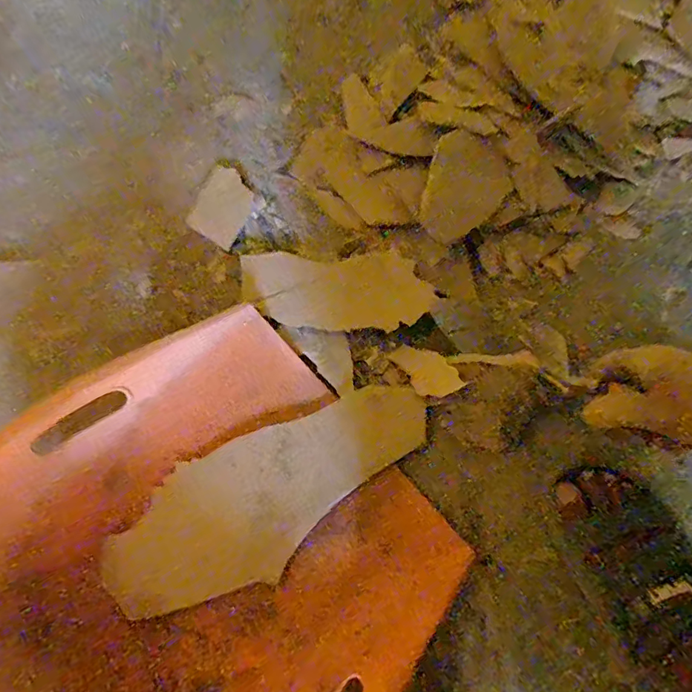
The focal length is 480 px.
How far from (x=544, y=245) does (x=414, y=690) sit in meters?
0.481

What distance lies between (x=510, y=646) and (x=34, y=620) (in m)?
0.434

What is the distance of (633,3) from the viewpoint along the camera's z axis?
591mm

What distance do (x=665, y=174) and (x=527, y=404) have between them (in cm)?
32.2

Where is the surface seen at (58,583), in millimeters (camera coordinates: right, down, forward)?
(-250, 206, 422)

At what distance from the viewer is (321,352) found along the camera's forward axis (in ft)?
1.725

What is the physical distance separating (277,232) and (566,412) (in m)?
0.365

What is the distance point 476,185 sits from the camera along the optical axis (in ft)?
1.785

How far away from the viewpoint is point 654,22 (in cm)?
56.9

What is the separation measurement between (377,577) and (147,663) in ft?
0.730

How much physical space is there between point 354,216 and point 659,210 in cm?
35.0

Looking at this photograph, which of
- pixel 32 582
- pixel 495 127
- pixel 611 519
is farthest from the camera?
pixel 495 127

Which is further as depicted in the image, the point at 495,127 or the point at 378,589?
the point at 495,127

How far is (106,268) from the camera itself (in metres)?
0.548

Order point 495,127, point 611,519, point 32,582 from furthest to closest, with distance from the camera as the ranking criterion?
point 495,127 > point 611,519 > point 32,582

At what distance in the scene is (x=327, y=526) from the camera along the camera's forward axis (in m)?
0.506

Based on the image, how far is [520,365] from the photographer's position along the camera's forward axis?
48.6cm

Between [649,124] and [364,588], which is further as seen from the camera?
[649,124]

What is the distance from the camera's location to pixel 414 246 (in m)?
0.538

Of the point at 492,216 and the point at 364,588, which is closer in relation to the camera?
the point at 364,588

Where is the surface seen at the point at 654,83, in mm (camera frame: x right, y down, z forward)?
(361, -308, 564)

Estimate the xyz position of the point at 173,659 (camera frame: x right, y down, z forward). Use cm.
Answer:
(-15.8, 28.7, 44.5)

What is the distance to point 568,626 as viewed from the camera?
0.474 metres
